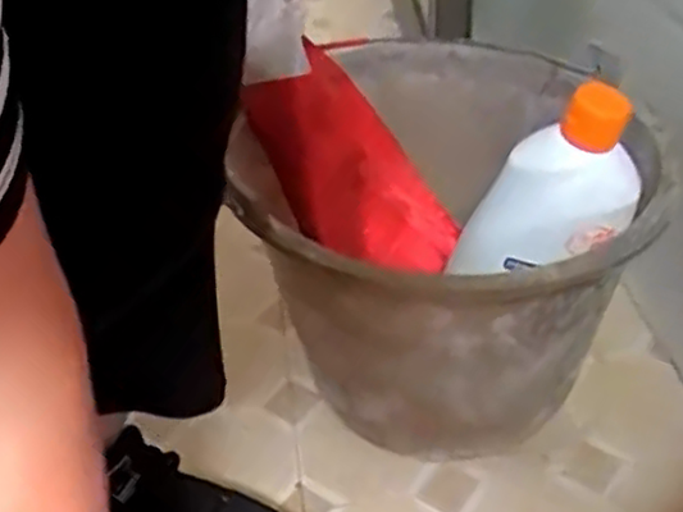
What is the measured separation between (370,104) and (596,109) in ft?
0.779

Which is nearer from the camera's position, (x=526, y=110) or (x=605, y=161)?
(x=605, y=161)

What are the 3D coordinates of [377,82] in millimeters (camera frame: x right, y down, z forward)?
(26, -126, 619)

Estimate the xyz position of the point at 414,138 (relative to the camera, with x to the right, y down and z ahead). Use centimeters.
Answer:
(5.7, -9.2, 67.1)

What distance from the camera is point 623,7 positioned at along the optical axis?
63.0 cm

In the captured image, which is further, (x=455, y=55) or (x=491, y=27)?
(x=491, y=27)

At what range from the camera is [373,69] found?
618 mm

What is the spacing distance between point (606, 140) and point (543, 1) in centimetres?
41.9

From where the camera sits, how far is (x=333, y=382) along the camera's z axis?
21.87 inches

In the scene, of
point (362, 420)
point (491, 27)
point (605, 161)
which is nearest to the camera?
point (605, 161)

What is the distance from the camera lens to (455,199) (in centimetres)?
68.5

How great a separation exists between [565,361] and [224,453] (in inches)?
9.61

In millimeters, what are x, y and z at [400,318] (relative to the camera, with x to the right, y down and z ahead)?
(33, 35, 479)

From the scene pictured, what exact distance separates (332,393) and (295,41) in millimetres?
227

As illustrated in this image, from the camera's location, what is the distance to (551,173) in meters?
0.443

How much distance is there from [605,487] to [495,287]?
0.224 m

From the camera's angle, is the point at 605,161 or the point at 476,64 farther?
the point at 476,64

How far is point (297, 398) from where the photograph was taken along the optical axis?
25.25 inches

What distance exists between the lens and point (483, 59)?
625 mm

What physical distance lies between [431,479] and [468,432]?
0.189ft

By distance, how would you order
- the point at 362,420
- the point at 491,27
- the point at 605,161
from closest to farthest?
the point at 605,161, the point at 362,420, the point at 491,27

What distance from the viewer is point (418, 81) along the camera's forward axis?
615 millimetres

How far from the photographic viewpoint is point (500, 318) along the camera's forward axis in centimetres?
46.3
